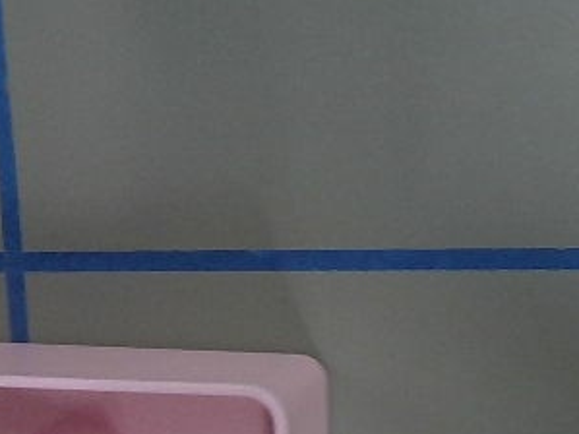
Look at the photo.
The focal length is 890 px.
pixel [8, 155] observed depth	458 mm
depth at pixel [91, 293]	450 mm
depth of pixel [353, 66]	408 mm
depth to pixel [157, 39]	433 mm
pixel [152, 24] camera depth	434 mm
depth of pixel [545, 177]	386 mm
